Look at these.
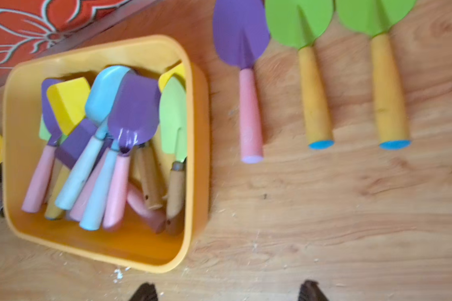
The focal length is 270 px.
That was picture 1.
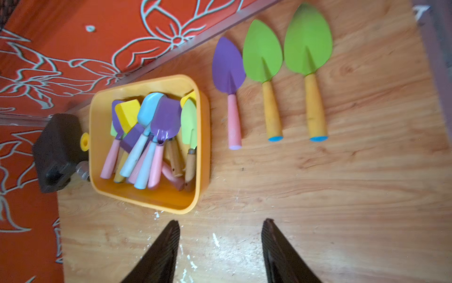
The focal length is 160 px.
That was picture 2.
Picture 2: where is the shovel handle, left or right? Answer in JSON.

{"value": "right"}

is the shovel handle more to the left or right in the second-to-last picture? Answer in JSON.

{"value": "right"}

